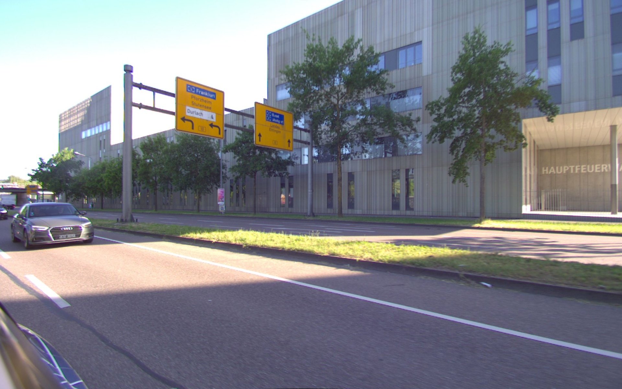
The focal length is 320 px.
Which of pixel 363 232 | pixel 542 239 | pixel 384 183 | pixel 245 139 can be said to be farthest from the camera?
pixel 245 139

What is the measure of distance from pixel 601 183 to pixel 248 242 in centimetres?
4146

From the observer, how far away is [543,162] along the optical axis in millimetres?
37389

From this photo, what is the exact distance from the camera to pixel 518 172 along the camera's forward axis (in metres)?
23.6

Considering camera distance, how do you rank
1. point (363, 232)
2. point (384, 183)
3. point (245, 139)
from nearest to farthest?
point (363, 232)
point (384, 183)
point (245, 139)

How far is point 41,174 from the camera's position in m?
67.0

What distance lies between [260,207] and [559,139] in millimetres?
35548

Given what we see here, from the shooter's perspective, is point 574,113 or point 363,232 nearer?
point 363,232

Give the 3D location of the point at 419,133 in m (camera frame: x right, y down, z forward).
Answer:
(10.01, -5.11, 28.48)

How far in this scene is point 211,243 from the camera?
9844mm

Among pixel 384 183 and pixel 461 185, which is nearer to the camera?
pixel 461 185

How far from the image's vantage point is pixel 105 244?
10.9 m

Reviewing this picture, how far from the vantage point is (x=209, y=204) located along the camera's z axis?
48.0m

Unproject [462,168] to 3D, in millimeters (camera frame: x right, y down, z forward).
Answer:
(10084, -1565, 20870)

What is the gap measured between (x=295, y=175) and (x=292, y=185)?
138 centimetres

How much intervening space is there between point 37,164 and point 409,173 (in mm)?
83613

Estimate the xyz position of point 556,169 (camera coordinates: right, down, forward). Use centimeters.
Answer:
(2839, -264, 3662)

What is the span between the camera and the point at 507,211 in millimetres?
24035

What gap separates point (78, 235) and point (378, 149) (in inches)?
995

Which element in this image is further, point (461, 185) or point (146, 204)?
point (146, 204)

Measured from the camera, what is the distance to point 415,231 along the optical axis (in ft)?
52.6

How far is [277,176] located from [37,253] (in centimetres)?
2587

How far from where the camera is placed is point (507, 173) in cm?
2409
